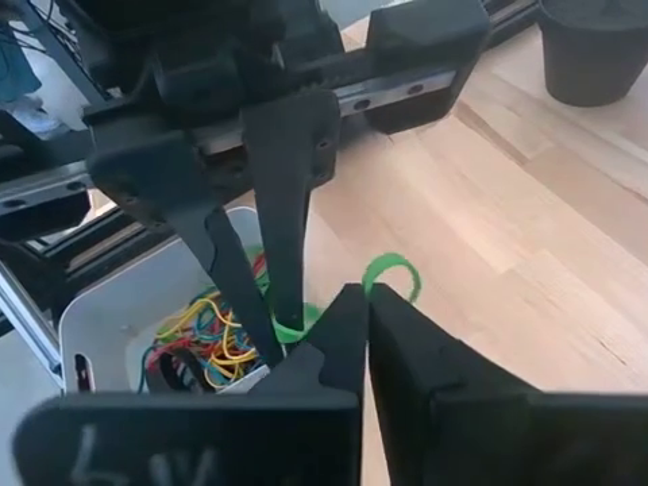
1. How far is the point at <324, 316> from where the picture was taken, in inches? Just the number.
3.5
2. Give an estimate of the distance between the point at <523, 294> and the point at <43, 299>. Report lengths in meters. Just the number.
0.462
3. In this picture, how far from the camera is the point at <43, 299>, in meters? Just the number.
0.450
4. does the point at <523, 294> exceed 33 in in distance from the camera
no
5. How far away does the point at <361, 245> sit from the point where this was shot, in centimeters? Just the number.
43.4
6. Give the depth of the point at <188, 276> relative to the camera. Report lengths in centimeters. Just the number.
41.3
